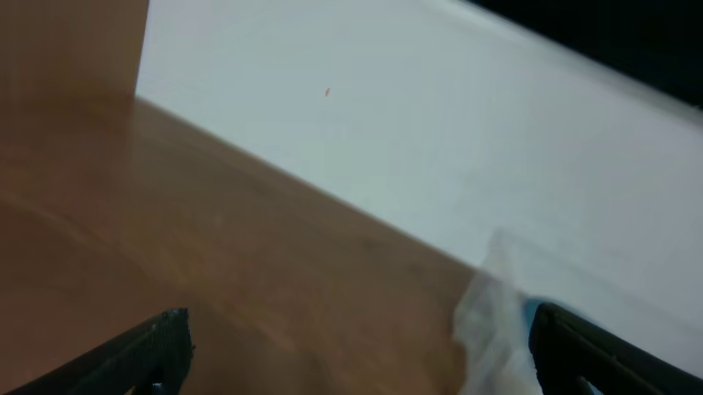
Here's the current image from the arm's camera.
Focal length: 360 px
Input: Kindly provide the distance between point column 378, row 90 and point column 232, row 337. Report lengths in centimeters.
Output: Best guess: 42.4 cm.
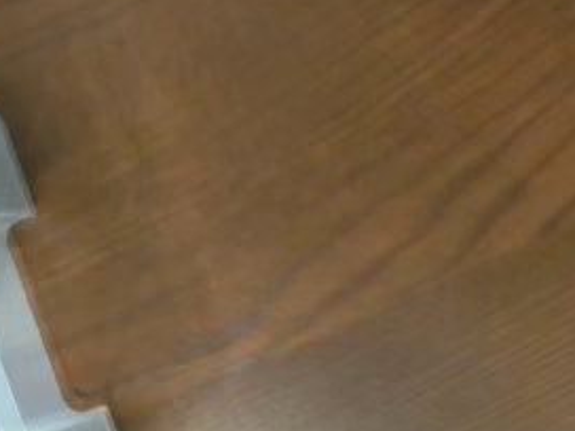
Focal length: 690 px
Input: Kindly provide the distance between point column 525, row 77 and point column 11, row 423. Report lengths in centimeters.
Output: Best guess: 27.1 cm.
